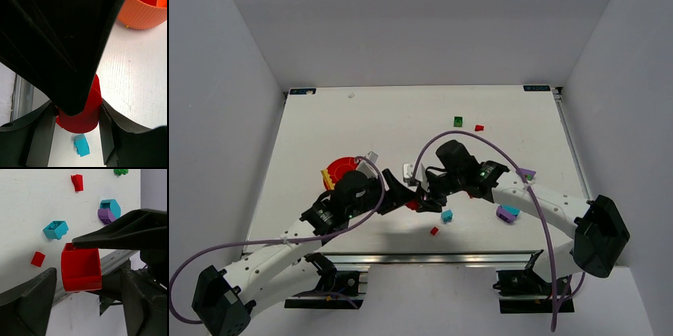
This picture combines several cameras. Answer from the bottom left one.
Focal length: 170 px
| the red bowl at (81, 270) depth (from camera) | 14 centimeters |
| farther from viewpoint point (31, 295) vs point (20, 176) | Point (20, 176) |
| point (2, 264)-point (56, 303) closer to camera | Point (2, 264) |
